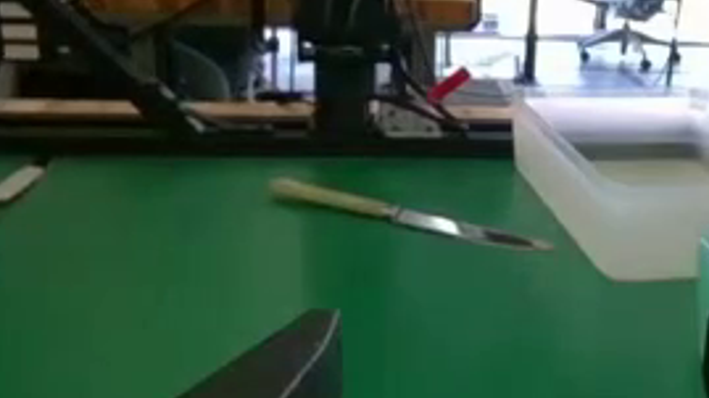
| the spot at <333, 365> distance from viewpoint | 10 centimetres |
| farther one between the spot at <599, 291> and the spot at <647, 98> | the spot at <647, 98> |
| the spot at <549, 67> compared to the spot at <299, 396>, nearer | the spot at <299, 396> |
